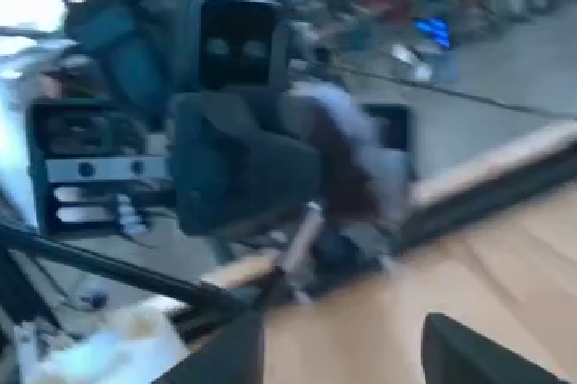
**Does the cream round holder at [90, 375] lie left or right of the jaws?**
Left, judging by the image.

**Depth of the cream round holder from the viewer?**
The depth is 18.1 inches.

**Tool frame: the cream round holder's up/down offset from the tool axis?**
Just 8.1 inches down.

